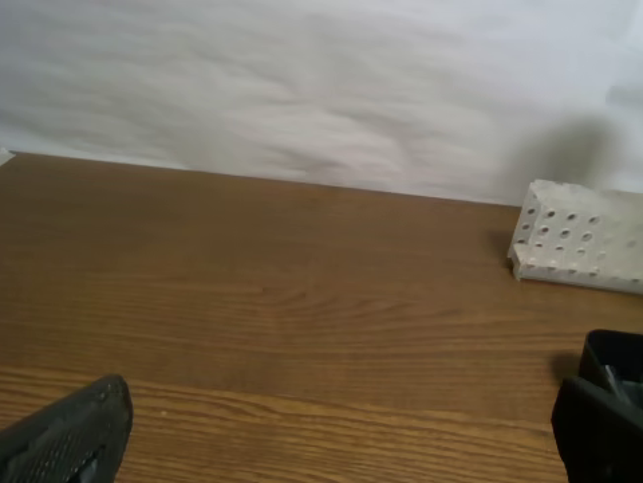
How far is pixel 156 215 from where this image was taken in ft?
1.747

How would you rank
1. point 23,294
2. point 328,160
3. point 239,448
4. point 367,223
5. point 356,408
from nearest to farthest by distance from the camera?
point 239,448 < point 356,408 < point 23,294 < point 367,223 < point 328,160

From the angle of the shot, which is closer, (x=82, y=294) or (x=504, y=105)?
(x=82, y=294)

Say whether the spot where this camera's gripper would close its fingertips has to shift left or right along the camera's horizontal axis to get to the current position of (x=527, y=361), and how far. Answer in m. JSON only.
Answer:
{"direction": "right", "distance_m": 0.168}

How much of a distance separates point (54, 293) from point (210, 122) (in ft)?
1.027

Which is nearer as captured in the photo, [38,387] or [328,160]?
[38,387]

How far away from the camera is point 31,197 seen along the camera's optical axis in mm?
550

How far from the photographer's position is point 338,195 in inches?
24.35

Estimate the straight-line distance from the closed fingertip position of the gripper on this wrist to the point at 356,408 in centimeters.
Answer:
22.7

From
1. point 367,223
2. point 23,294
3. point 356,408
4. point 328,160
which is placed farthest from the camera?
point 328,160

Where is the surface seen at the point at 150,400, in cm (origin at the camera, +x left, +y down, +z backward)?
(11.8, 11.0, -30.4)

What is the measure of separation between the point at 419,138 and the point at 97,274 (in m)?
0.427

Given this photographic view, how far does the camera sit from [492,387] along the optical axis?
0.330 meters

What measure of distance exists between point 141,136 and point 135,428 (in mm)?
465

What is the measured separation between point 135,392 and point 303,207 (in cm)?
32.5

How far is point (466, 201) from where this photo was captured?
24.56 inches

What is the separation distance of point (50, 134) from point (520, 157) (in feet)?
2.223

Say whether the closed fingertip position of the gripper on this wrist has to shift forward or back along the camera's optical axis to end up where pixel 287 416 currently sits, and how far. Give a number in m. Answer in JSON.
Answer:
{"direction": "forward", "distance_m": 0.202}

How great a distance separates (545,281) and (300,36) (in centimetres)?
40.9

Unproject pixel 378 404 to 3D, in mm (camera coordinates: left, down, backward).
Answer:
(-41, 117, -311)

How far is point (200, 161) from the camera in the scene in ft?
2.111

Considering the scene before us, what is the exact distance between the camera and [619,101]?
1.777ft

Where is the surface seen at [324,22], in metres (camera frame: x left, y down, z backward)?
(-0.005, -0.267, -0.529)

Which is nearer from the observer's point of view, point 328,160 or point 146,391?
point 146,391

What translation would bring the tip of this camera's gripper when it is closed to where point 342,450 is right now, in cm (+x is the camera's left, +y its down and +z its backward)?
(-0.9, 9.8, -18.1)

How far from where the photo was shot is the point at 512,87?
54.8 centimetres

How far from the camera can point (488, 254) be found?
19.74 inches
